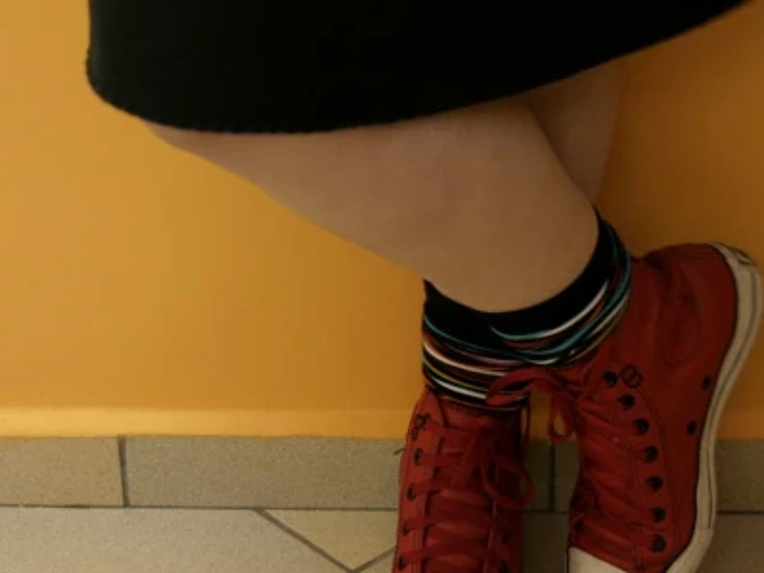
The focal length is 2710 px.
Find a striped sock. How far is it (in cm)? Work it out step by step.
Pixel: (525, 330)
Edges: (424, 370), (630, 280)
Size in pixels = sqrt((630 - 424)^2 + (370 - 280)^2) = 225 px
True size ≈ 13.1 cm
Distance from the camera = focal length * true size / size in pixels = 2710 * 13.1 / 225 = 157.8 cm
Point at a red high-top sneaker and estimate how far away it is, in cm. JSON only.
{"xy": [653, 430], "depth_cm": 162.1}
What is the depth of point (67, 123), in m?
1.675
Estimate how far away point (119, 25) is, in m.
1.389
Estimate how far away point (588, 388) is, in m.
1.600
